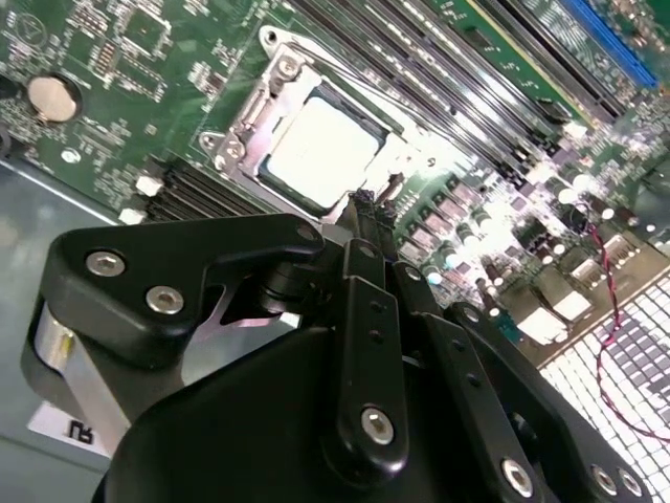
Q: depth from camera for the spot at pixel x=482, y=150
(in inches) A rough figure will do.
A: Around 8 in.
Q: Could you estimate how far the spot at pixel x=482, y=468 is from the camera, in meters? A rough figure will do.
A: Around 0.06 m.
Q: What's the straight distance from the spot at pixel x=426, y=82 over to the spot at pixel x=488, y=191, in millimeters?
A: Around 66 mm.
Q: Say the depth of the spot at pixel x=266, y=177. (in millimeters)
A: Around 206 mm.
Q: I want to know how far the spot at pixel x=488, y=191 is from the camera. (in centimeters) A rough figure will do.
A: Around 21 cm.
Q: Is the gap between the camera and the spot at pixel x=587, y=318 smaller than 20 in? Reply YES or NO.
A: YES.
